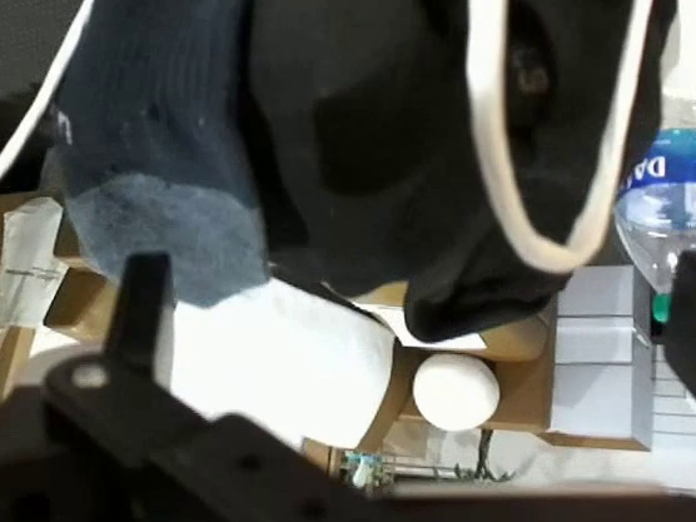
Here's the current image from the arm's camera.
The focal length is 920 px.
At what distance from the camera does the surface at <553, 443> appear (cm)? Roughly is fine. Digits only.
289

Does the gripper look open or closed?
The gripper looks open, with its dark fingers apart at the left and right edges.

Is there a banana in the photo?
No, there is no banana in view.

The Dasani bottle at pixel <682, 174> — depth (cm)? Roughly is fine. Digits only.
46

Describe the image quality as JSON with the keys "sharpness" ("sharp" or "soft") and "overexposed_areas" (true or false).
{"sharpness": "soft", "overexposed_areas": true}

